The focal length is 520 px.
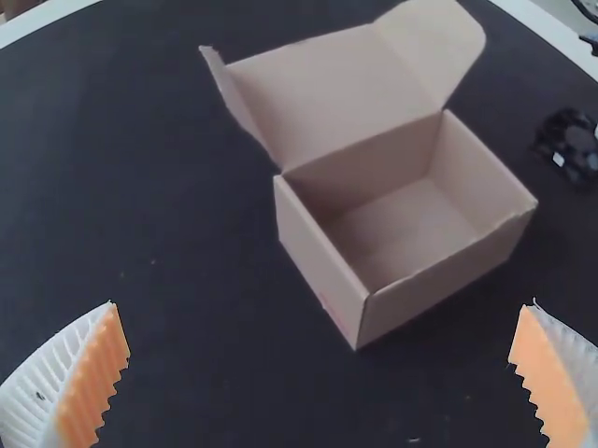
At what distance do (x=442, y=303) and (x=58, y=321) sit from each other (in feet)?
1.140

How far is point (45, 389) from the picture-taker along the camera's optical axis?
0.089m

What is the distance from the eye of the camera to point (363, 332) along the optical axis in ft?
1.259

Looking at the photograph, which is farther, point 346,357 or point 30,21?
point 30,21

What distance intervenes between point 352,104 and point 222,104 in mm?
208

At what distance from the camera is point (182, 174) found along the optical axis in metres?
0.515

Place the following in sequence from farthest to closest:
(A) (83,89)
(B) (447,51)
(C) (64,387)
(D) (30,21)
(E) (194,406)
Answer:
(D) (30,21) > (A) (83,89) > (B) (447,51) > (E) (194,406) > (C) (64,387)

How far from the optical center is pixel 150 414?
367 mm

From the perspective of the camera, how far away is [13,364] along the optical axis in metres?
0.378

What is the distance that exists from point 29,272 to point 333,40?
1.247 feet

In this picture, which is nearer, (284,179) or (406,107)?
(284,179)

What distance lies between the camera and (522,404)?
37.9cm

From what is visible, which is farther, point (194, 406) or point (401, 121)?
point (401, 121)

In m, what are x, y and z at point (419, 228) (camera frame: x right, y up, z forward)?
(0.091, 0.005, 0.480)

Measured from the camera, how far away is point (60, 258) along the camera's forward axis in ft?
1.473

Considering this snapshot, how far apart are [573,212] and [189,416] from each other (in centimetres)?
43.3

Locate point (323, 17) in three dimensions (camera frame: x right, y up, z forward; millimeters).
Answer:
(2, 322, 709)

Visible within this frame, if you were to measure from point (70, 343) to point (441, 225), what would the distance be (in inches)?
16.45

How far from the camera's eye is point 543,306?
43.4 centimetres

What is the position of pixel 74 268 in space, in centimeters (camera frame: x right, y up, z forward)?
(-23.9, -3.4, 44.3)

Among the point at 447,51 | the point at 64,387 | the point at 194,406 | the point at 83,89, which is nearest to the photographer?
the point at 64,387

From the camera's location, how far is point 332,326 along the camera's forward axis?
0.421 m

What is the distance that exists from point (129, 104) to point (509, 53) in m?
0.537
